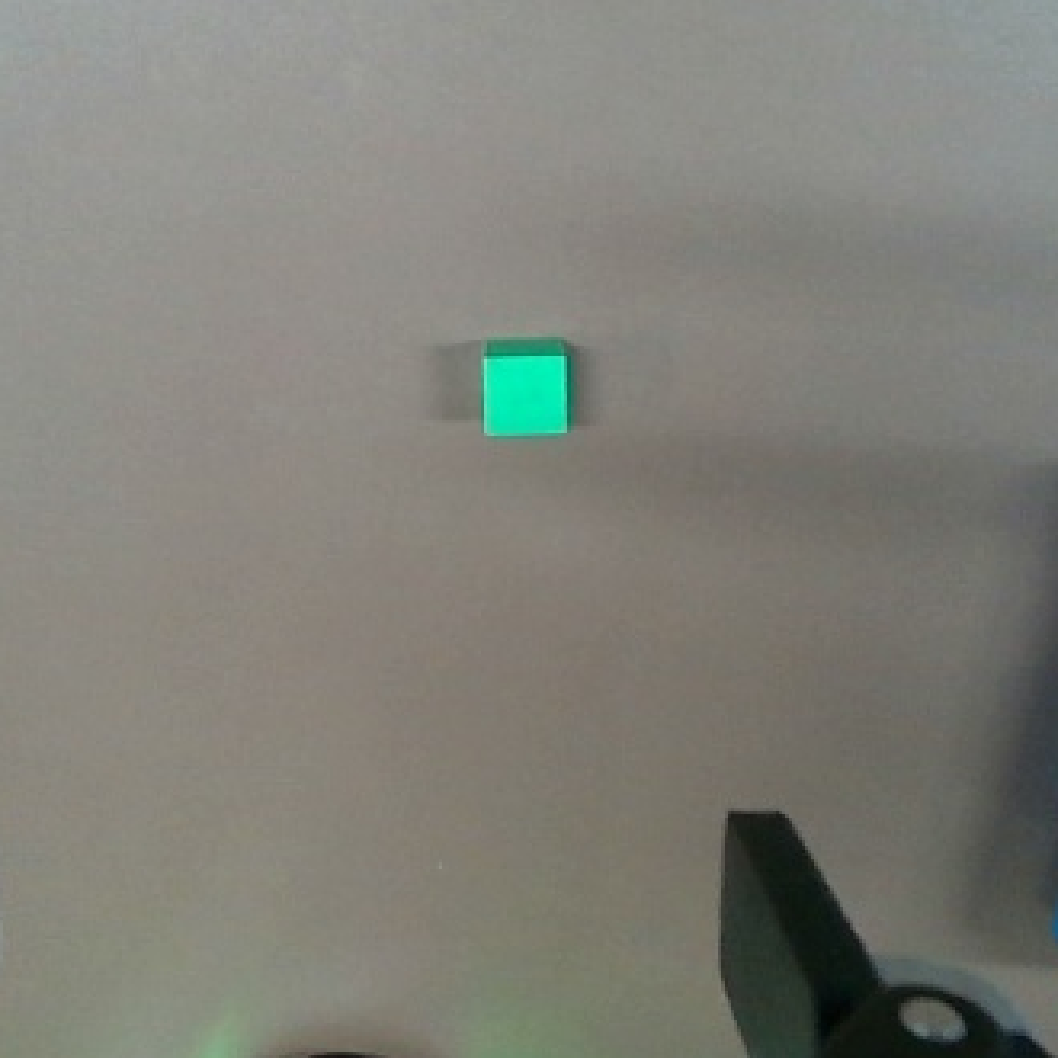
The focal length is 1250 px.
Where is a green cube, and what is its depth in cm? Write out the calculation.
Location: (524, 392)
Endpoints: (527, 341), (527, 437)
Apparent size = 437 - 341 = 96 px
Physical size ≈ 4.0 cm
Distance = focal length * physical size / apparent size = 1250 * 4.0 / 96 = 52.1 cm
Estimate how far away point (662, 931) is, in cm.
59.0
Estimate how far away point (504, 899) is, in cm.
58.8
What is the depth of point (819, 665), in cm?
55.0
